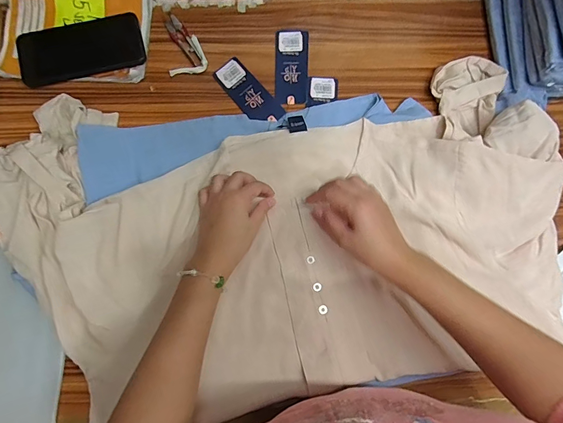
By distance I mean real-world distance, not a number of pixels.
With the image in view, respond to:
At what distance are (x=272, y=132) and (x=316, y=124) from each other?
65 mm

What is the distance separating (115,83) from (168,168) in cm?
14.7

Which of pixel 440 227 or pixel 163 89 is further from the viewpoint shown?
pixel 163 89

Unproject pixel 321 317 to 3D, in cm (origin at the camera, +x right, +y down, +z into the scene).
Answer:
(5.1, 13.4, 45.3)

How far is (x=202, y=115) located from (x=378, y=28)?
11.89 inches

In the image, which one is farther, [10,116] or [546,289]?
[10,116]

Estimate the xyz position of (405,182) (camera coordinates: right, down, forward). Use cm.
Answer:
(16.7, -3.9, 48.2)

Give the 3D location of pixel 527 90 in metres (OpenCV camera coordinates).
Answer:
(0.332, -0.163, 0.486)

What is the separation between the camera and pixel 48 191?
0.443 m

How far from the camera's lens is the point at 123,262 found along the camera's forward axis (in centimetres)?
45.1

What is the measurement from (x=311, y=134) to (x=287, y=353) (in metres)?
0.288

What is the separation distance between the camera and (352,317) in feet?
1.508

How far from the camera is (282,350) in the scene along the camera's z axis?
450 millimetres

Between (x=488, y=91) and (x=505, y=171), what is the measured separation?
132 mm

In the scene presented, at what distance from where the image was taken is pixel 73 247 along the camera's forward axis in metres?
0.424

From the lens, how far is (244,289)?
46.8 centimetres

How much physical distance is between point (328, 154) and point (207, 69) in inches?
8.55

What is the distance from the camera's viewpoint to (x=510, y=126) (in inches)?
17.96

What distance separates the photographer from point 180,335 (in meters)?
0.340

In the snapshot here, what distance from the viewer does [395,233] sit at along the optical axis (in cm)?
39.7
